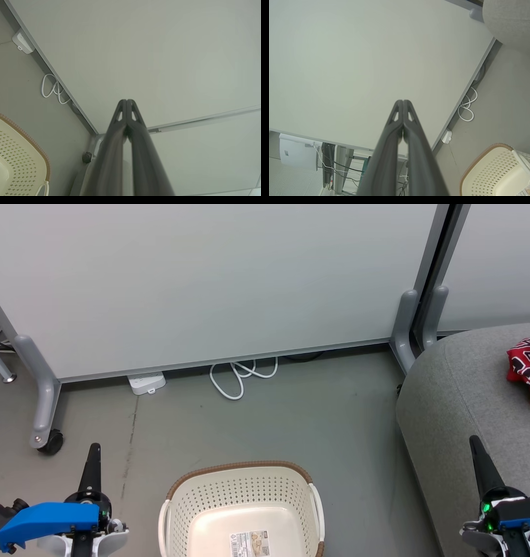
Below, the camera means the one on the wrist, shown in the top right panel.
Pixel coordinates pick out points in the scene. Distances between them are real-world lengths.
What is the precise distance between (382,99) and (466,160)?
0.576 metres

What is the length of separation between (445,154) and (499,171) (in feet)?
1.570

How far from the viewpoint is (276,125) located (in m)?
0.849

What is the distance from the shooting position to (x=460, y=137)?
31.44 inches

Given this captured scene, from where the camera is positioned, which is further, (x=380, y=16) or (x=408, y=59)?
(x=408, y=59)

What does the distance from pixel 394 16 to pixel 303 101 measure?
67.4 centimetres

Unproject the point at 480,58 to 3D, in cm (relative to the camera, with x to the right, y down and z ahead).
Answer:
(41.0, -20.4, 65.8)

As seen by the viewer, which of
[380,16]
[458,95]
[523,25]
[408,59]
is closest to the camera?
[523,25]

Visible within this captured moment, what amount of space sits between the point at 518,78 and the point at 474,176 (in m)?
0.439

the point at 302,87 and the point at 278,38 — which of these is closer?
the point at 278,38

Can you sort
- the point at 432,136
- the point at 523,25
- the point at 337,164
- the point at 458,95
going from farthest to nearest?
the point at 337,164 > the point at 432,136 > the point at 458,95 > the point at 523,25

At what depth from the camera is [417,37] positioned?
610 mm

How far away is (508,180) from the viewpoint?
0.460 meters

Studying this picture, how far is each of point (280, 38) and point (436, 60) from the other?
0.735m

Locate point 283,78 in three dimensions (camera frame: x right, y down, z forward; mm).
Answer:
(-611, -101, 697)

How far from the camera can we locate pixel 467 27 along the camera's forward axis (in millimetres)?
589

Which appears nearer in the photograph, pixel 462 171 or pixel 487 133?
pixel 487 133

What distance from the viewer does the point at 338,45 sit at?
2.045 feet

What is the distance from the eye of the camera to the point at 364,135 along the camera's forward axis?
2.962 ft

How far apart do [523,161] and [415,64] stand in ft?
1.769

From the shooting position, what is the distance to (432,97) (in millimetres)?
767

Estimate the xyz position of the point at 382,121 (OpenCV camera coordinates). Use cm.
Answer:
(-10.7, 14.6, 84.1)

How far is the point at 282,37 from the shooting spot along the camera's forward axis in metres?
0.596
